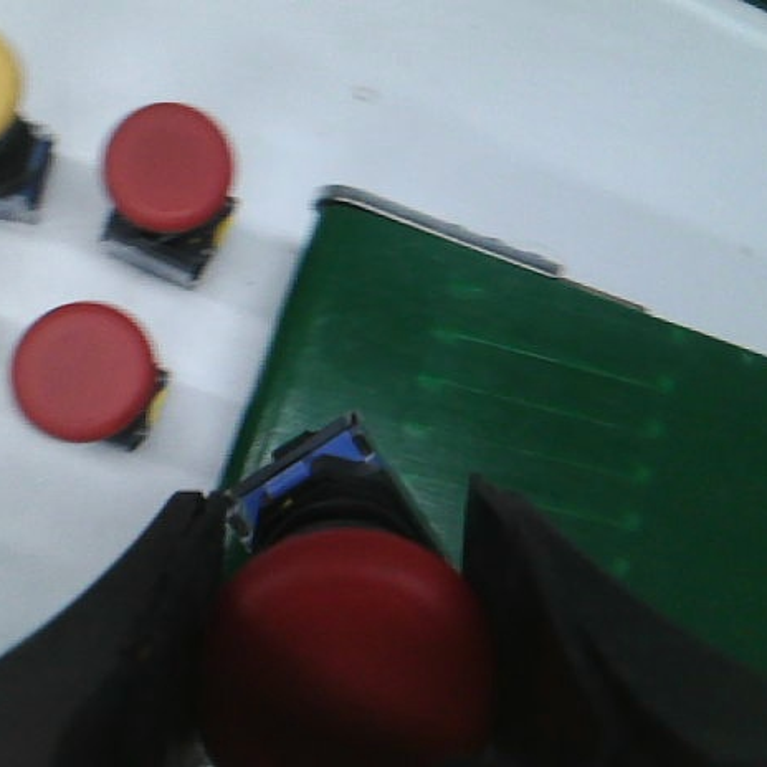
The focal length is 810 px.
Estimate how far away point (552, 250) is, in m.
0.337
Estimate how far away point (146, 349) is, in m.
0.225
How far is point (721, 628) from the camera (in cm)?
25.2
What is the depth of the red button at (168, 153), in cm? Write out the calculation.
True span: about 3.8 cm
Edge pixels: (168, 103), (168, 232)
Apparent span = 232 - 103 = 129 px
Distance = focal length * true span / apparent span = 810 * 3.8 / 129 = 23.9 cm
